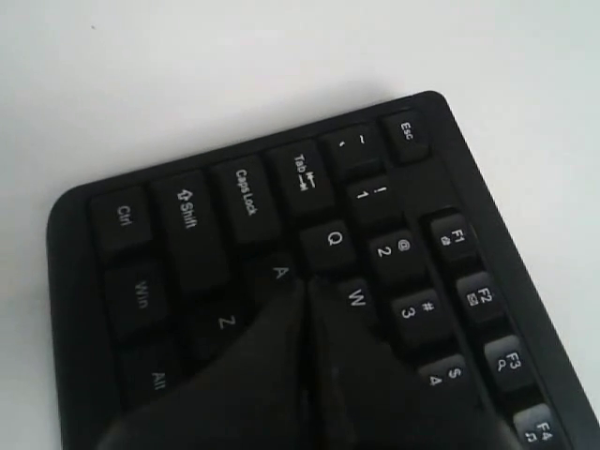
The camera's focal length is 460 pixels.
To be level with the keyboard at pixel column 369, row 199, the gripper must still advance 4 centimeters.
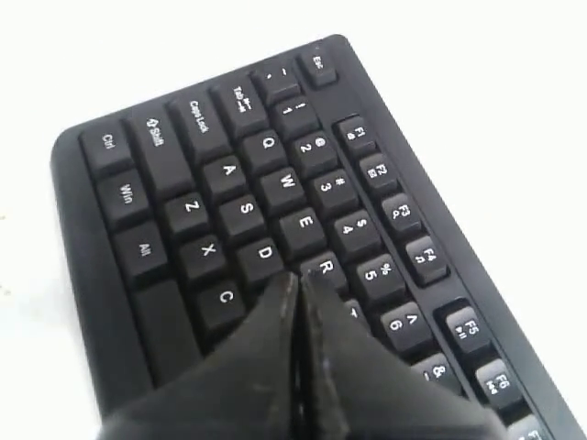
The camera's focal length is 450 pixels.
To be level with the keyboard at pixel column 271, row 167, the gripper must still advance 8 centimeters.
